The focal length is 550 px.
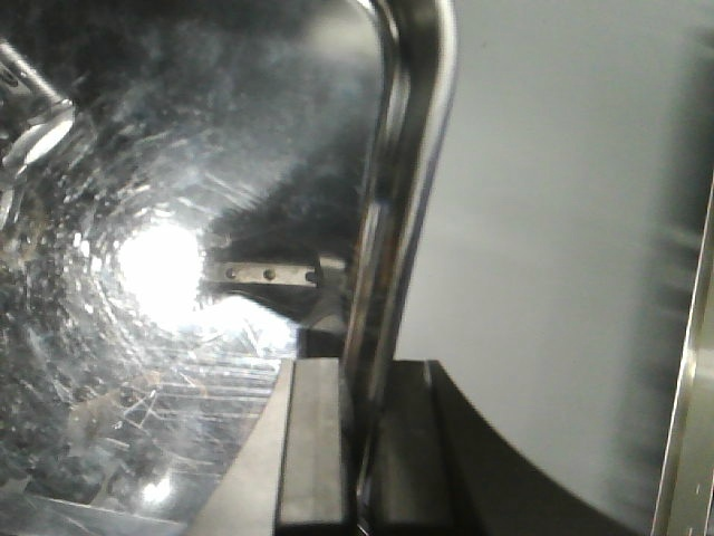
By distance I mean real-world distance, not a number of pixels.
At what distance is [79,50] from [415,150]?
0.309 ft

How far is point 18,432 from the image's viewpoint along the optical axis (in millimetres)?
161

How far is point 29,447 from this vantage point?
16.4 cm

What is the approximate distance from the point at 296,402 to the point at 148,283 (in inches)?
3.29

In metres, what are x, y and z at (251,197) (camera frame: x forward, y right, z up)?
(0.157, -0.030, 0.015)

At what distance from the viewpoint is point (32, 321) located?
0.513ft

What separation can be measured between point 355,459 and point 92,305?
100 mm

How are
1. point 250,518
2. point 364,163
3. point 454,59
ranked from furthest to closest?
point 454,59 > point 364,163 > point 250,518

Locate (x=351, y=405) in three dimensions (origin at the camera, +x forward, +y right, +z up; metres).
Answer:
(0.103, -0.001, -0.029)

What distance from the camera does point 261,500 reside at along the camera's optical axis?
74 mm

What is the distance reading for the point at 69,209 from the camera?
15.9 cm

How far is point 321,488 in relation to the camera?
0.255 ft

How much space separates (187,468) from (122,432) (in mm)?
22

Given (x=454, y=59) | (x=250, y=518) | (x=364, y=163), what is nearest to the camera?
(x=250, y=518)

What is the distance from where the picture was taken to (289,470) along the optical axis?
0.263 ft

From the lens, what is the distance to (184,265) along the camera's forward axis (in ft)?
0.53

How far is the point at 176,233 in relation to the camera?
0.530 ft

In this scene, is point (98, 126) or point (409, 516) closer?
point (409, 516)

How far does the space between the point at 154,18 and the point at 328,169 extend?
0.06 metres

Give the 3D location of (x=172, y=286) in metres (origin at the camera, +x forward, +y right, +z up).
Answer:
(0.160, -0.053, -0.011)

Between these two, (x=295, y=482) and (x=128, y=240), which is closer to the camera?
(x=295, y=482)

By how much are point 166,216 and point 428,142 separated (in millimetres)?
82
